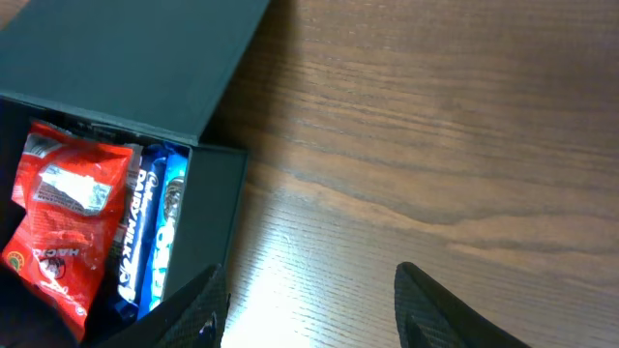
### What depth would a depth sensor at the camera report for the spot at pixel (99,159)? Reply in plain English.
From where the picture was taken, the spot at pixel (99,159) is about 9.7 inches away.

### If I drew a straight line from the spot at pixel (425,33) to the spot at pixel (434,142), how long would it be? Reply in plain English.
Going straight from the spot at pixel (425,33) to the spot at pixel (434,142) covers 3.2 inches.

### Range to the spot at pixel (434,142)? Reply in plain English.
The depth of the spot at pixel (434,142) is 9.1 inches.

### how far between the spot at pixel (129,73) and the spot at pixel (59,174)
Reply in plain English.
Measured point to point, the spot at pixel (129,73) and the spot at pixel (59,174) are 3.9 inches apart.

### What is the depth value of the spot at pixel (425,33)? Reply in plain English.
From the lens, the spot at pixel (425,33) is about 9.1 inches away.

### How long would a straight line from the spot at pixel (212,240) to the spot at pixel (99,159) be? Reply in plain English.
The spot at pixel (99,159) lies at a distance from the spot at pixel (212,240) of about 4.4 inches.

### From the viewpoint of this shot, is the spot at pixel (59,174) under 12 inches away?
Yes

